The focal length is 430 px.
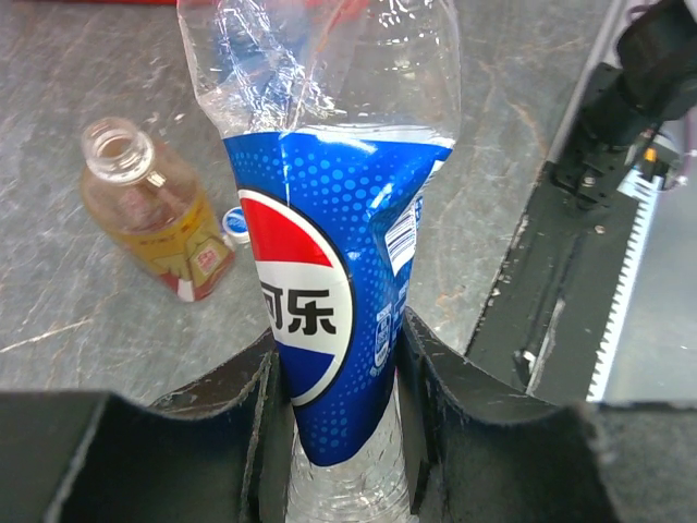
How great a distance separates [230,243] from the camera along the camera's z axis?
383mm

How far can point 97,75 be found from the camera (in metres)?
0.426

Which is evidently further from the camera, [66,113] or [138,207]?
[66,113]

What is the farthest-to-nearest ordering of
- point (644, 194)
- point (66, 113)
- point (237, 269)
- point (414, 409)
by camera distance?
point (644, 194)
point (66, 113)
point (237, 269)
point (414, 409)

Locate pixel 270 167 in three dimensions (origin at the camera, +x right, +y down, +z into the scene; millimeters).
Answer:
(-18, -20, 91)

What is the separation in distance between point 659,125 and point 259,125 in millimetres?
489

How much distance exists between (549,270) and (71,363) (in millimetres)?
432

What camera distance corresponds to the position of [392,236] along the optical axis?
0.103 m

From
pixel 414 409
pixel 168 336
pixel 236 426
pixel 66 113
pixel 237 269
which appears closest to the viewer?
pixel 236 426

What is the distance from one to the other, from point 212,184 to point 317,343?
34.3 cm

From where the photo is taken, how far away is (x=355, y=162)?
90mm

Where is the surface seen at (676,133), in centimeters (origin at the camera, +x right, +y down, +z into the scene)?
(38.5, -15.5, 50.5)

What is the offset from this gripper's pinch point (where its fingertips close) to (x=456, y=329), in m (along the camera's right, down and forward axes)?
(0.095, 0.041, 0.239)

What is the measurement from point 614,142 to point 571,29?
195 millimetres

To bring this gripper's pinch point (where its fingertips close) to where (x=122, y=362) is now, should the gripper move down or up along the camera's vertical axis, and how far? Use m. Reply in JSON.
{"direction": "down", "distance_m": 0.060}

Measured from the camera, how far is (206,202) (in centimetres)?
27.1

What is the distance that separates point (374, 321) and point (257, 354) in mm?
29

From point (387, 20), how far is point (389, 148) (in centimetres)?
2.8

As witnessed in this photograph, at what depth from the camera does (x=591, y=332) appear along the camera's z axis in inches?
15.84

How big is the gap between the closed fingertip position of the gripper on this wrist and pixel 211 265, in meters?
0.201

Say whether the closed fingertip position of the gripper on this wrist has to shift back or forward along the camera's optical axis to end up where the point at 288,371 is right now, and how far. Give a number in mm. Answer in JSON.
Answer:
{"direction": "back", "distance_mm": 46}

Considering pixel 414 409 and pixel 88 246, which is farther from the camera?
pixel 88 246

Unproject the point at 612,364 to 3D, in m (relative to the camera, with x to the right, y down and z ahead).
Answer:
(0.241, 0.095, 0.396)

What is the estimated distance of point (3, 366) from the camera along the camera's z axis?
32.7 cm

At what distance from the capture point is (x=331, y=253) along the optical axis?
0.306ft

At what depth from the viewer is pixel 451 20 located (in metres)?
0.098

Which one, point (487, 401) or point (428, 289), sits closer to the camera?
point (487, 401)
